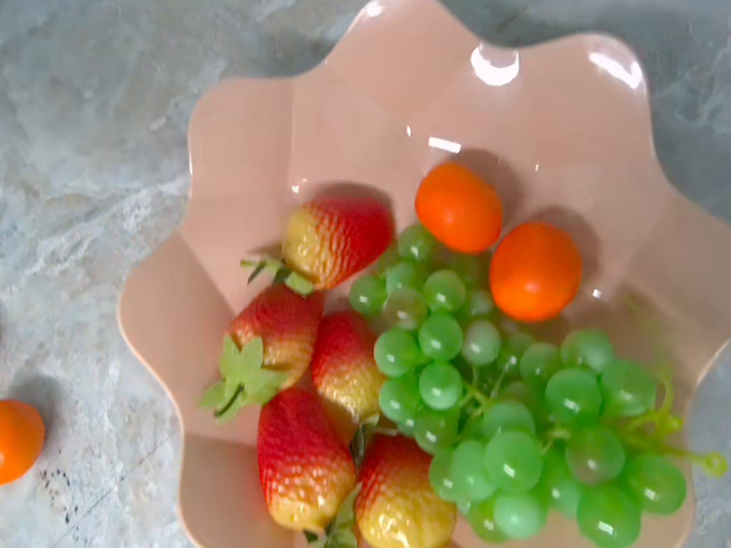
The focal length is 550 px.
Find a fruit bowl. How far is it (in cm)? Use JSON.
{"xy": [416, 94], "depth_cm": 27.3}
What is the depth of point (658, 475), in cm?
18.2
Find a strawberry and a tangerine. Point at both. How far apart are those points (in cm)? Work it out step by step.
Strawberry: at (270, 339), depth ≈ 25.1 cm
Tangerine: at (536, 264), depth ≈ 23.7 cm
Offset in the image plane ≈ 12.0 cm
Depth offset = 25.1 − 23.7 = 1.4 cm
Distance = √(offset in the image plane² + depth offset²) = √(12.0² + 1.4²) = 12.1 cm
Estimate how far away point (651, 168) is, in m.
0.23
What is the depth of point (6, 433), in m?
0.29
